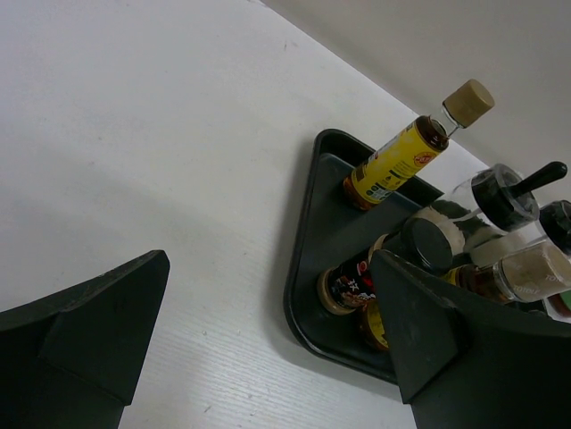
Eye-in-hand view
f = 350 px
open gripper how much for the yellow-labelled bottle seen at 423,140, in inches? About 1.4 inches
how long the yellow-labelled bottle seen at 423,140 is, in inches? About 5.9 inches
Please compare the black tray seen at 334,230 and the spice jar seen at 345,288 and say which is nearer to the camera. The spice jar
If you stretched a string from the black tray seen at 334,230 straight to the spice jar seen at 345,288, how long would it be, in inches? About 3.3 inches
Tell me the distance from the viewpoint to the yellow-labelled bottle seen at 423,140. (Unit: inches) About 11.5 inches
